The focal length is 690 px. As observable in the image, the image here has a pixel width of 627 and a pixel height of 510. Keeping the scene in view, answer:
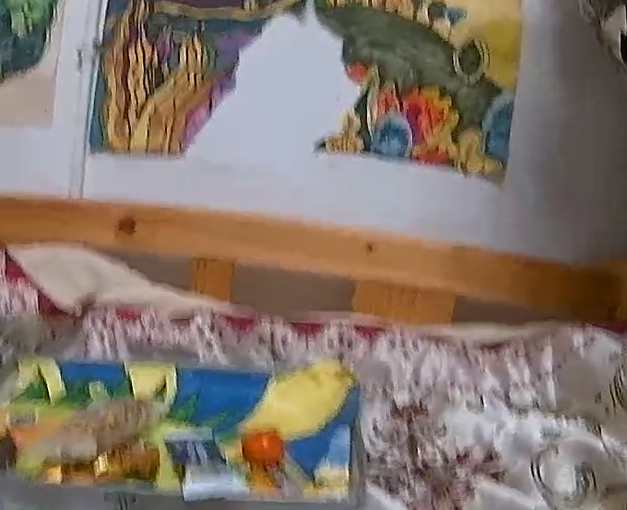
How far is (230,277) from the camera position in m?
0.799

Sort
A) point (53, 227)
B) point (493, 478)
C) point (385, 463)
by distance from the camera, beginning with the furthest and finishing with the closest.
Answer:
point (53, 227)
point (385, 463)
point (493, 478)

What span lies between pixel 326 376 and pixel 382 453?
0.328 feet

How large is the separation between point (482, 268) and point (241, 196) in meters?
0.304

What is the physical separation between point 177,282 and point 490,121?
0.433m

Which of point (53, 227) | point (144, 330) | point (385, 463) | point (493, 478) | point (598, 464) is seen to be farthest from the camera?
point (53, 227)

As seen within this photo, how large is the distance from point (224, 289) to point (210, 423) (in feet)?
0.694

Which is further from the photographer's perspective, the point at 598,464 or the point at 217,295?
the point at 217,295

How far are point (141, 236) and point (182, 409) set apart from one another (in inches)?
9.54

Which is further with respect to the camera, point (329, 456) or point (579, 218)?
point (579, 218)

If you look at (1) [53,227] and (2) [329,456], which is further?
(1) [53,227]

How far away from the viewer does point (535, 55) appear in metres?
0.823

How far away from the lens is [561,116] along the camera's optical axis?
83.0cm

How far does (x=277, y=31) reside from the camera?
0.833 meters

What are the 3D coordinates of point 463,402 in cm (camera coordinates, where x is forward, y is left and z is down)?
(65.5, -14.8, 13.9)

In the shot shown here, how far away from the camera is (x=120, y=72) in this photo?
84.2 cm

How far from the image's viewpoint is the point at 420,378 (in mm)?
683

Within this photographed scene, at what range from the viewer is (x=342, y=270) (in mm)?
793

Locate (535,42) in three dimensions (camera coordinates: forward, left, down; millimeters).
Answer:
(820, -284, -276)

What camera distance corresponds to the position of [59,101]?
2.780 feet

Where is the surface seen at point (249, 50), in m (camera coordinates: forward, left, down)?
(0.837, 0.073, -0.258)

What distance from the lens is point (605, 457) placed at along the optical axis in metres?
0.476

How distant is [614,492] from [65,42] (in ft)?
2.628
